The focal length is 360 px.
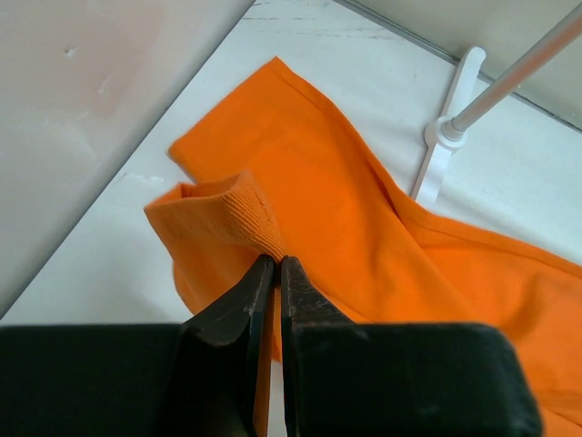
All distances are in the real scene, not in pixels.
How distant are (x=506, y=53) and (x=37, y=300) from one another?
0.766 m

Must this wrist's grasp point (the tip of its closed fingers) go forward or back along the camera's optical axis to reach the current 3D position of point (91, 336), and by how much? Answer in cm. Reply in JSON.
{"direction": "back", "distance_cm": 11.6}

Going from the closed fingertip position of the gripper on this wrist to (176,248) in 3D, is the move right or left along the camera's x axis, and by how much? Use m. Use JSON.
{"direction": "left", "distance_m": 0.052}

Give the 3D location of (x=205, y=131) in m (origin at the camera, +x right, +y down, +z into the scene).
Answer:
(-0.123, -0.129, 0.497)

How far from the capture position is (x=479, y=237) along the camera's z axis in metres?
0.496

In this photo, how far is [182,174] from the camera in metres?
0.474

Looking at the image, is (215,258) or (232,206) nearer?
(232,206)

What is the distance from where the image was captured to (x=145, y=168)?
1.538 feet

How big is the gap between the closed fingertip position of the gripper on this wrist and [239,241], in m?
0.019

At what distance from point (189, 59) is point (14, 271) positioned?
35.5 centimetres

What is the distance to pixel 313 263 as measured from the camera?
0.462 meters

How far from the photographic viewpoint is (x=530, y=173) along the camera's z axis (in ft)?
1.839

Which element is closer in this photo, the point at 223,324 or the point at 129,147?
the point at 223,324

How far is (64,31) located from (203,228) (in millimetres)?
268

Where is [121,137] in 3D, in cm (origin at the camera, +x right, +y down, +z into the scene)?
(-22.2, -11.1, 45.5)

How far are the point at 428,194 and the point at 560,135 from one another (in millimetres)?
298

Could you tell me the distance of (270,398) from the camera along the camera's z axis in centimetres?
40.7

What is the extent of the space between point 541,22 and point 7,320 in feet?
2.656

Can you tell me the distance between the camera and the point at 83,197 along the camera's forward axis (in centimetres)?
44.0

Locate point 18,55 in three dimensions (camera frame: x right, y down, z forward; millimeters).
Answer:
(-215, -131, 275)

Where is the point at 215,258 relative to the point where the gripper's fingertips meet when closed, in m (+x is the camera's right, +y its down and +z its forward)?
(-0.031, 0.000, 0.019)

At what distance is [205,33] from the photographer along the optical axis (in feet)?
1.697

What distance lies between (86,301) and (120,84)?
25.3cm

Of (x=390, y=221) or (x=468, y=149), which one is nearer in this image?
(x=390, y=221)

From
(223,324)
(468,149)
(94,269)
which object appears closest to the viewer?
(223,324)

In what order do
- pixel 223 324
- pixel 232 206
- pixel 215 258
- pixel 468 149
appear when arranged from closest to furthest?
pixel 223 324 < pixel 232 206 < pixel 215 258 < pixel 468 149

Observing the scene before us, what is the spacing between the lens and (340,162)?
50.9cm
